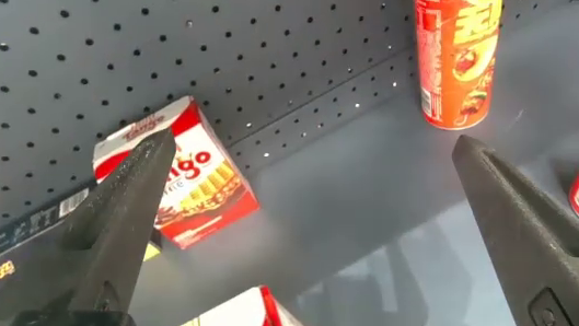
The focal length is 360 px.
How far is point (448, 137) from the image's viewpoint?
37.7 cm

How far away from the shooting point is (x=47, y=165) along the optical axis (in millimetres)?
320

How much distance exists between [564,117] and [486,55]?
0.411ft

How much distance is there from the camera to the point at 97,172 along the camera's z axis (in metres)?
0.282

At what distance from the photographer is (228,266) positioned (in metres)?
0.355

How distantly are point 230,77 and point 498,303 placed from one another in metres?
0.293

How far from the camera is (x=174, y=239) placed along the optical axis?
36.9 cm

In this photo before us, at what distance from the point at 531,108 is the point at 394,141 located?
0.480ft

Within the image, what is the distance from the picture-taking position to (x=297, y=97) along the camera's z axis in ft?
1.249

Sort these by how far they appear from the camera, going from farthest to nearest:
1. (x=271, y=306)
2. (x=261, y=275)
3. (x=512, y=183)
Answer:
(x=261, y=275) > (x=271, y=306) > (x=512, y=183)

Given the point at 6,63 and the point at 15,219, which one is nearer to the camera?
the point at 6,63

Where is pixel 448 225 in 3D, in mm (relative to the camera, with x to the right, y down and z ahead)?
(141, 56, 318)

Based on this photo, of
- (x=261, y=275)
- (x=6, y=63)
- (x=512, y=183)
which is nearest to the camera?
(x=512, y=183)

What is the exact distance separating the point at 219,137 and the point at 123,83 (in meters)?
0.108

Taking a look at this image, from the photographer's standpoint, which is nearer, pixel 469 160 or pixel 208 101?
pixel 469 160

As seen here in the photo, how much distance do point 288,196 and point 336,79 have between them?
0.136 meters

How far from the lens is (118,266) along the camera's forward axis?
82mm

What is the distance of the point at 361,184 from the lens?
372 millimetres

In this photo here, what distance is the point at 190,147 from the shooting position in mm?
303

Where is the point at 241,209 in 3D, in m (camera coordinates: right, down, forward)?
(-0.051, 0.049, 0.380)

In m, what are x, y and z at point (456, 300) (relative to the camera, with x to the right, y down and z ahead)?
(0.131, 0.108, 0.279)

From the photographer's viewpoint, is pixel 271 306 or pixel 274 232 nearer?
pixel 271 306

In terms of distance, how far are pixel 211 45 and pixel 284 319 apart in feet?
0.771
